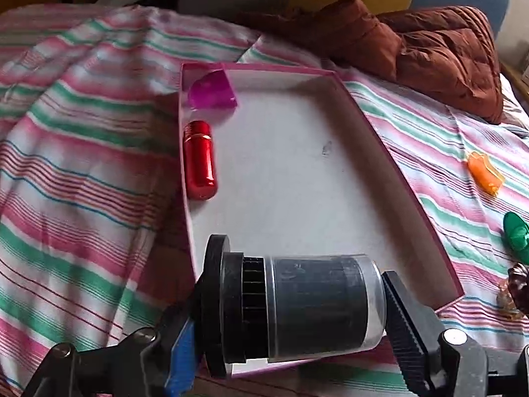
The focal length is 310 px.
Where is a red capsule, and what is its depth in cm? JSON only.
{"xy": [196, 146], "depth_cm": 23.0}
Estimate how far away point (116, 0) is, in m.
0.504
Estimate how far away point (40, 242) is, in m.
0.165
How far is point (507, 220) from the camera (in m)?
0.325
